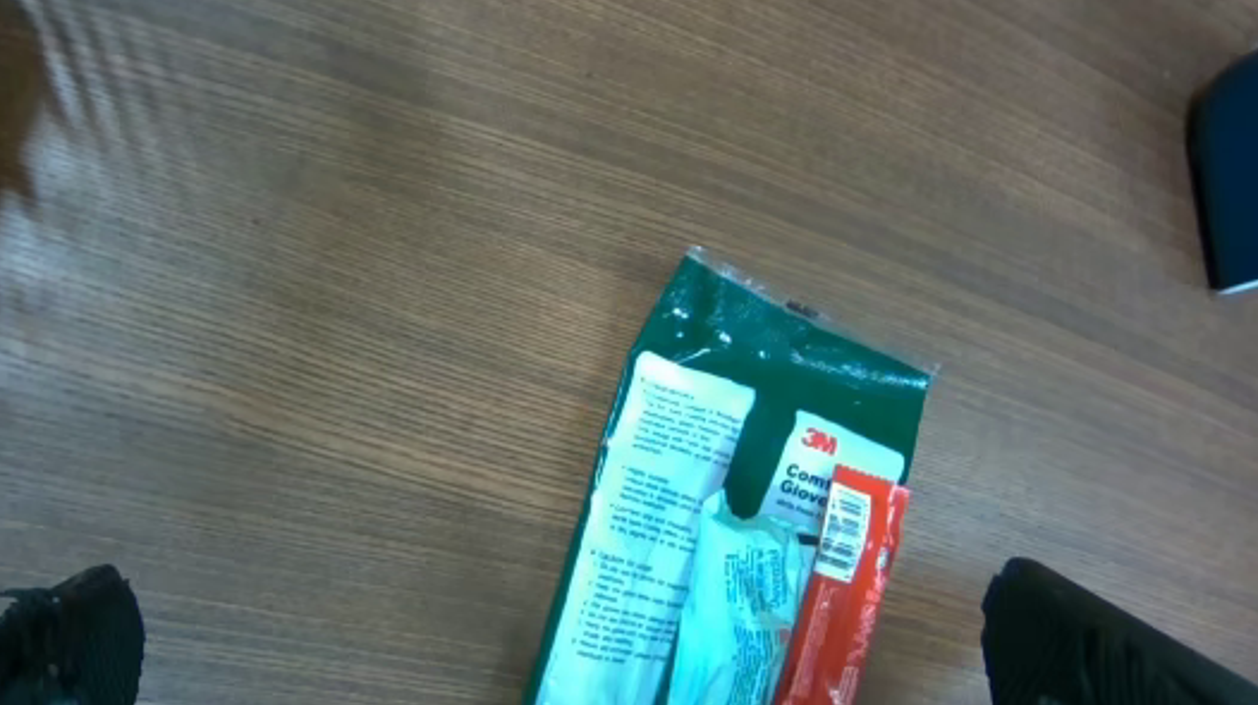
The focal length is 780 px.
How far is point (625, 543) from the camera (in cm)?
29.1
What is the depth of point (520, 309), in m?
0.30
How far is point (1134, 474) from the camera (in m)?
0.38
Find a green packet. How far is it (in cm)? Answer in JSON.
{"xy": [761, 400], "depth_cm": 31.3}
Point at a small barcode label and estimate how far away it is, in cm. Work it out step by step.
Pixel: (847, 519)
Edges: (835, 577), (852, 491)
Size in the image = sqrt((852 - 835)^2 + (577 - 491)^2) = 88 px
Physical size ≈ 3.1 cm
Distance from the camera = focal length * physical size / size in the image = 780 * 3.1 / 88 = 27.5 cm
